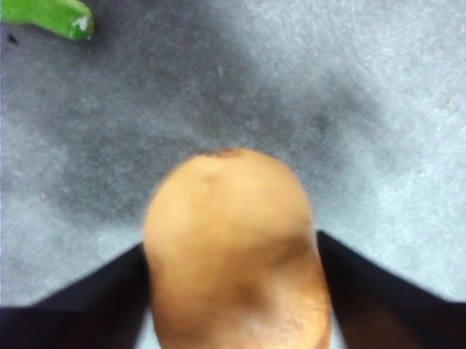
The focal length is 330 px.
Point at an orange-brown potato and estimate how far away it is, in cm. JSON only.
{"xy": [238, 280], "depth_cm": 8.8}
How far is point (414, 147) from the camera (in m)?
0.139
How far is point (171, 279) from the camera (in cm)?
9.1
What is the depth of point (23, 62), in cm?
12.9
